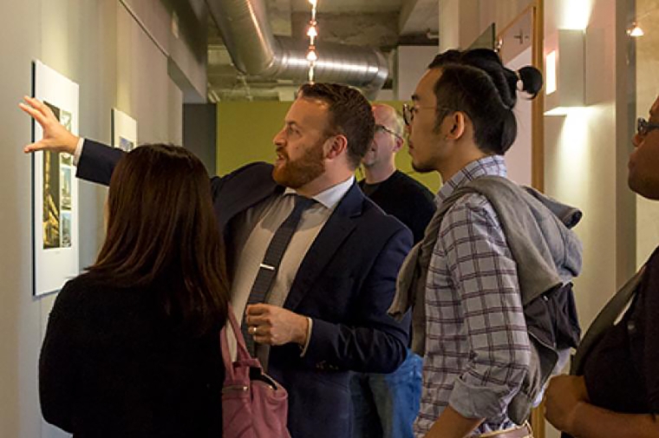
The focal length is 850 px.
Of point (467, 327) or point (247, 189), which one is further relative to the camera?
point (247, 189)

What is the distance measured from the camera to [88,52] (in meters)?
4.12

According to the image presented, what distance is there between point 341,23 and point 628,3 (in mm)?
8171

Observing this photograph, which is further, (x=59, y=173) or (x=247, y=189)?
(x=59, y=173)

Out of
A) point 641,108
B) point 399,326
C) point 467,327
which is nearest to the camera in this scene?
point 467,327

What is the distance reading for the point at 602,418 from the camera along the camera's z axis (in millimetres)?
1232

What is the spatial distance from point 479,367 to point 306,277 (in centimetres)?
76

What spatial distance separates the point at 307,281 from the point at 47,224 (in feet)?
4.74

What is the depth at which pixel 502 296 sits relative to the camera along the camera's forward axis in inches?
63.1

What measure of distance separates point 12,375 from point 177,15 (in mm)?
5358

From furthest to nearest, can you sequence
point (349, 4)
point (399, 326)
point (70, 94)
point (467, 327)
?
point (349, 4) > point (70, 94) > point (399, 326) > point (467, 327)

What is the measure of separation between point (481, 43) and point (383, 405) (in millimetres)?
3181

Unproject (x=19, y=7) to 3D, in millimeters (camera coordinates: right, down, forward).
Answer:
(-1068, -729, 2926)

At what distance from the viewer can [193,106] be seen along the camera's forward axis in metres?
10.2

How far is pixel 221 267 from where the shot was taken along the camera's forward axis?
1839mm

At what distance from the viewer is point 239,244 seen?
239 cm

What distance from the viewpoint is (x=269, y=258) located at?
2316 mm

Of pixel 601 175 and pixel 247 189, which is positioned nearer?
pixel 247 189

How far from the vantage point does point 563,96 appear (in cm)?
363

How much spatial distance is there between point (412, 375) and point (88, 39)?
2.33m

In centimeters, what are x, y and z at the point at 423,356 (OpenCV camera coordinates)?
(20, 29, 181)

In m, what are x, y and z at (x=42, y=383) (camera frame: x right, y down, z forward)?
(-0.56, 0.32, 1.65)

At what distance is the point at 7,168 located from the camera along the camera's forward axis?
9.29 feet
